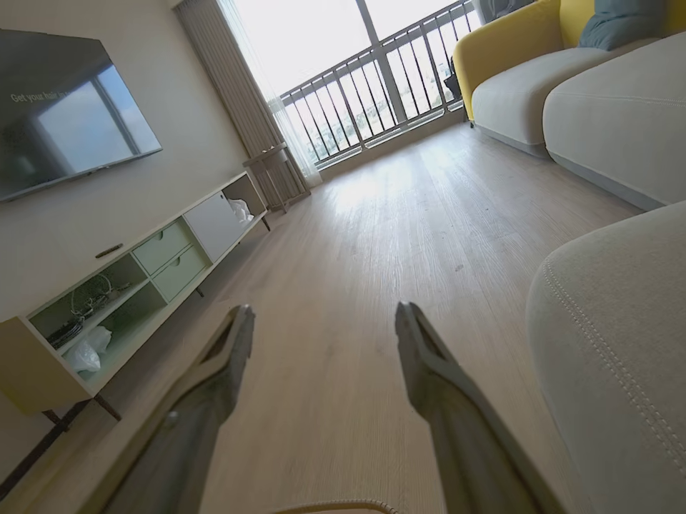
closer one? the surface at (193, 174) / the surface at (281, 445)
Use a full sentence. Looking at the surface at (193, 174) and the surface at (281, 445), the camera sits closer to the surface at (281, 445).
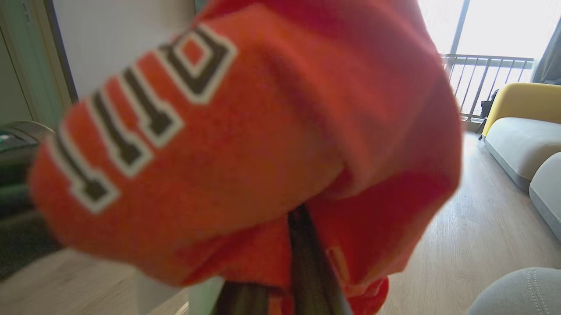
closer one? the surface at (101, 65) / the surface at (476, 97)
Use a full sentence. Looking at the surface at (101, 65) and the surface at (476, 97), the camera sits closer to the surface at (101, 65).
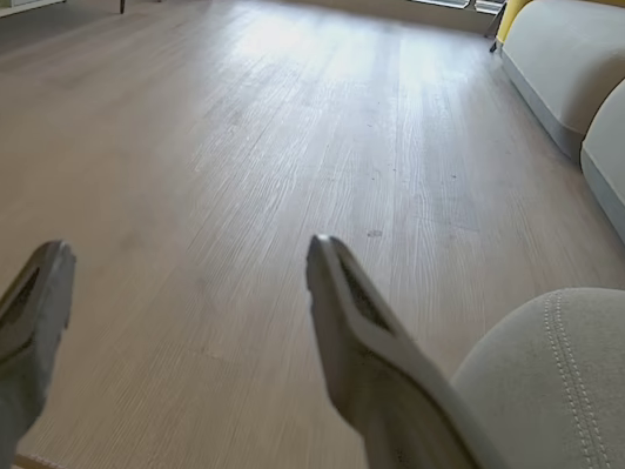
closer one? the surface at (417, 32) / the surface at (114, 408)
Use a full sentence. Looking at the surface at (417, 32) and the surface at (114, 408), the camera sits closer to the surface at (114, 408).
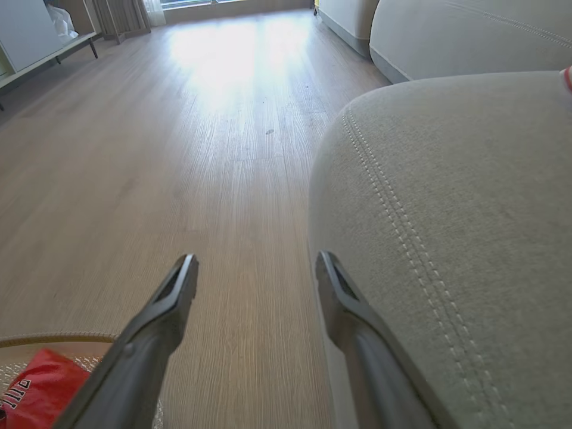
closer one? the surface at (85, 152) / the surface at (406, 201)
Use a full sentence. Looking at the surface at (85, 152) and the surface at (406, 201), the camera sits closer to the surface at (406, 201).
